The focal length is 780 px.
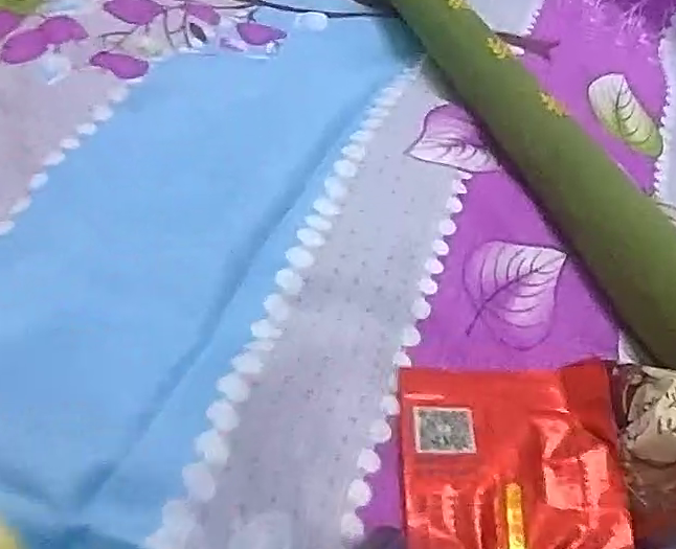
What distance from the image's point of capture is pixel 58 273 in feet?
0.617

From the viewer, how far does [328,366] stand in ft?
0.639

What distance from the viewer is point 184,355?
17.8cm

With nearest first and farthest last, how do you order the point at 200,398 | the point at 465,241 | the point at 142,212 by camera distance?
the point at 200,398, the point at 142,212, the point at 465,241

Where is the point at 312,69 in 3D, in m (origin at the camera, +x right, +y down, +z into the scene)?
(-0.012, -0.080, 0.297)

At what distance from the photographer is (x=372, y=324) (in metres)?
0.212

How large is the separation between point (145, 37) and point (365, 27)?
0.351ft

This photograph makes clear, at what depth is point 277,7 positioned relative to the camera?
334mm

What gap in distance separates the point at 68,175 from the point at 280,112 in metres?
0.083

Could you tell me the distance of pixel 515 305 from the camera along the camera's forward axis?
9.38 inches

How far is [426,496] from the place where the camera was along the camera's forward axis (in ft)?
0.531

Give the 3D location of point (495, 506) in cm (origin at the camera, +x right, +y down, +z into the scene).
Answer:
(3.3, 4.9, 15.7)

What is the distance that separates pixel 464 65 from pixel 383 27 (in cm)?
5.2

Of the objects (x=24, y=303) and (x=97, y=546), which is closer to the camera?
(x=97, y=546)

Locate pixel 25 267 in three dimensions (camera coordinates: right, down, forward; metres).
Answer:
(-0.080, -0.004, 0.187)

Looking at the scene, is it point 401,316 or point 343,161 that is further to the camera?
point 343,161

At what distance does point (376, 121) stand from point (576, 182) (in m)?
0.075

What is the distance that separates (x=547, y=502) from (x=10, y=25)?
9.67 inches

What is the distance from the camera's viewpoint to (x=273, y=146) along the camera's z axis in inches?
9.97

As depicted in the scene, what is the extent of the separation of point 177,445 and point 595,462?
91mm

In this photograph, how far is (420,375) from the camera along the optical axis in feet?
0.618

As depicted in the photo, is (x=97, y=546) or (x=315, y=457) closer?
(x=97, y=546)

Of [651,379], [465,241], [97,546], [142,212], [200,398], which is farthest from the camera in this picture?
[465,241]
